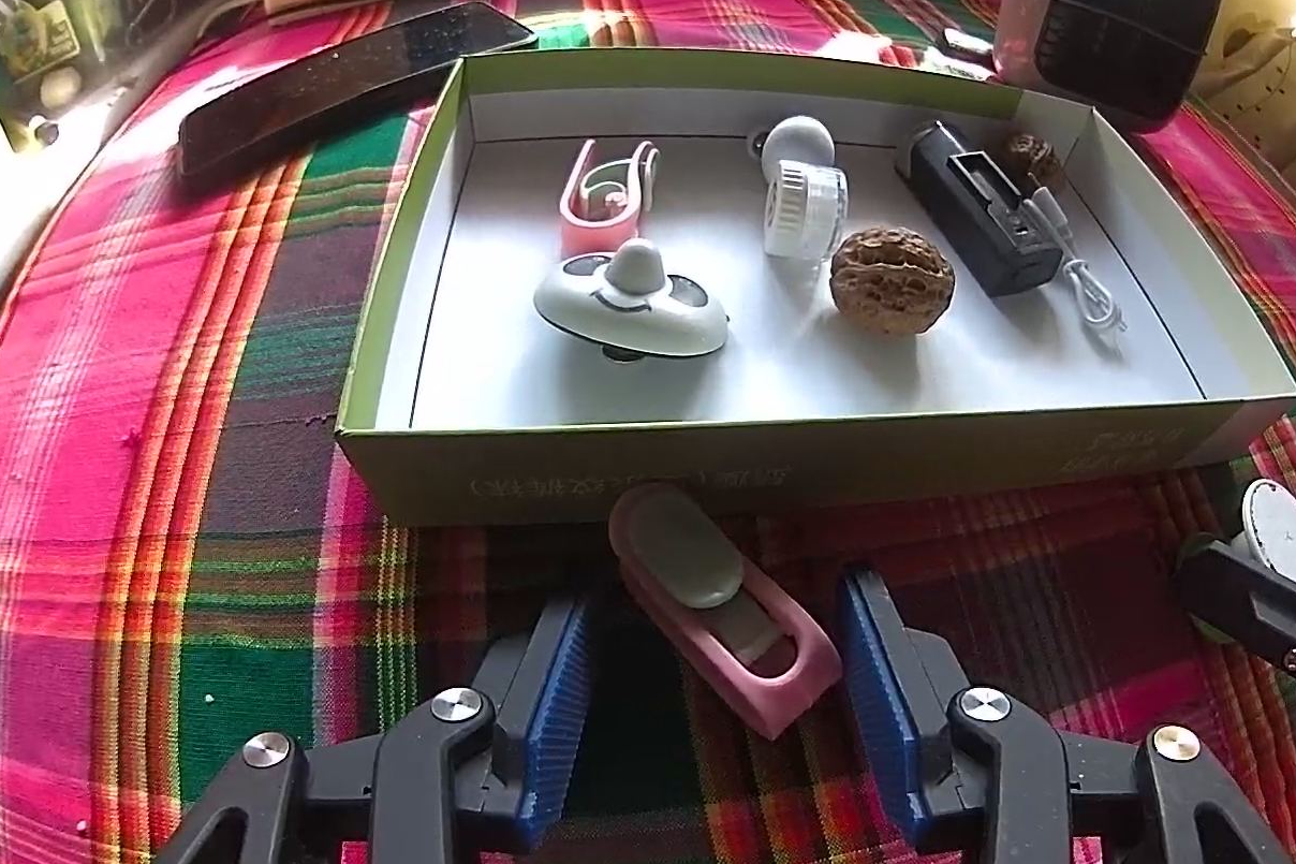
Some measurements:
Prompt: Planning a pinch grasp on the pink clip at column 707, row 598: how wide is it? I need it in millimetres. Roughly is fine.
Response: 19 millimeters

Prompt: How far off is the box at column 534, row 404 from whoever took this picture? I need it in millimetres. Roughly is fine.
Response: 148 millimeters

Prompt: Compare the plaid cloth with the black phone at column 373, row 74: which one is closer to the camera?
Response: the plaid cloth

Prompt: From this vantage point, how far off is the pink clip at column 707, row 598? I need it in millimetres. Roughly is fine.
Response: 107 millimeters

